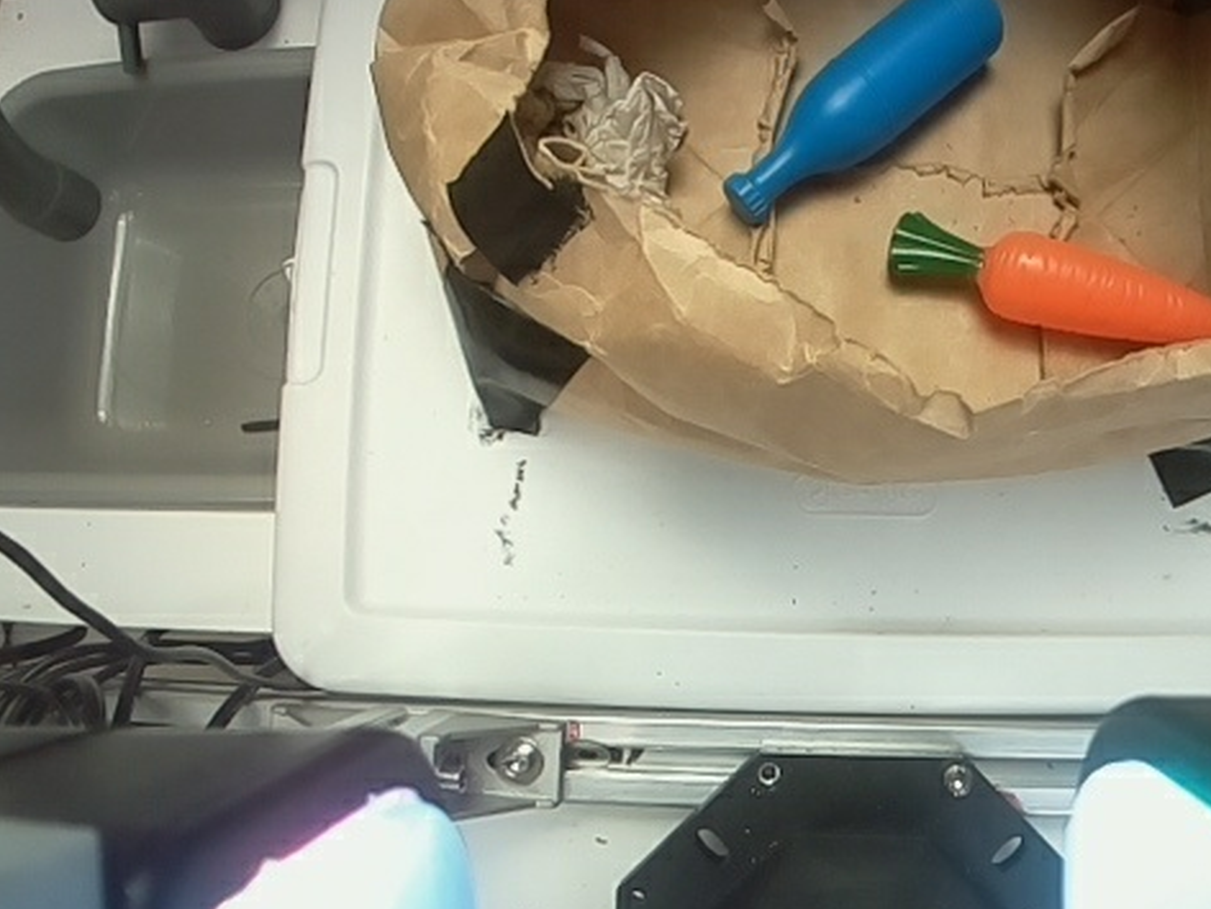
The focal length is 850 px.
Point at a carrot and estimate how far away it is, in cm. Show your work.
Location: (1109, 291)
Opposite edges: (1072, 332), (1090, 249)
Size in the image = sqrt((1090 - 1072)^2 + (332 - 249)^2) = 85 px
True size: about 2.7 cm
Depth = focal length * true size / size in the image = 850 * 2.7 / 85 = 27.0 cm
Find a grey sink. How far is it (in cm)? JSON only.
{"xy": [134, 291], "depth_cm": 37.9}
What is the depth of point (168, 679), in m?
0.300
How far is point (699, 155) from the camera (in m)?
0.299
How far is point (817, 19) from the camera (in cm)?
30.3
